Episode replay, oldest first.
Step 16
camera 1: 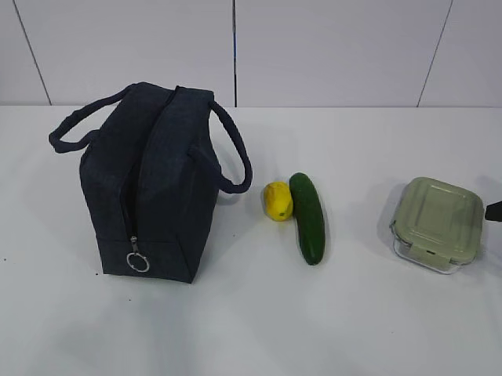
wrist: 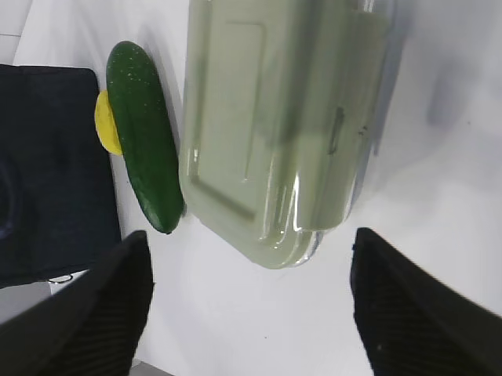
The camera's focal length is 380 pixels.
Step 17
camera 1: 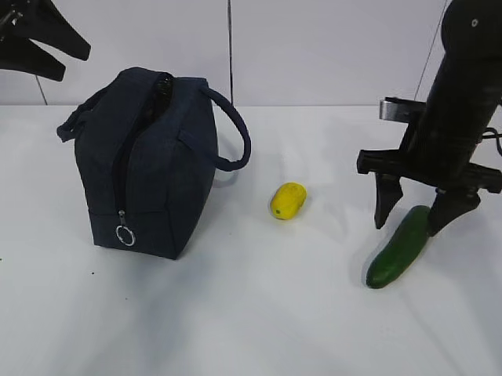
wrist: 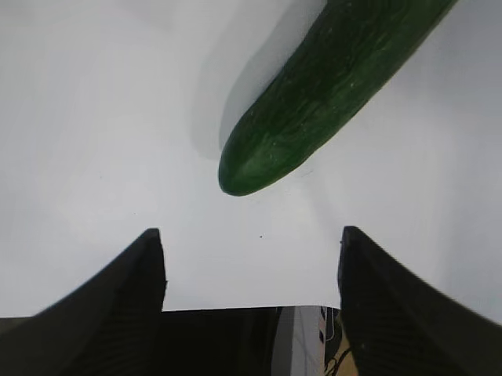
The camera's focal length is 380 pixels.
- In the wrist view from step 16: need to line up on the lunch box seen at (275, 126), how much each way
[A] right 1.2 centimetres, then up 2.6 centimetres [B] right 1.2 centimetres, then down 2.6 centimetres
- A
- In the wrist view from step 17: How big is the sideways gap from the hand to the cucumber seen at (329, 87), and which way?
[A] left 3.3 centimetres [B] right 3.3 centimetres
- B
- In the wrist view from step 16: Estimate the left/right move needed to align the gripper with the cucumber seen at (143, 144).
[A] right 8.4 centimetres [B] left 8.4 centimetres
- B
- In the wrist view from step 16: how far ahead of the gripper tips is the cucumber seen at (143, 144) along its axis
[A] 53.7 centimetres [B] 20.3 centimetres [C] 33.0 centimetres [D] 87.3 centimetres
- B
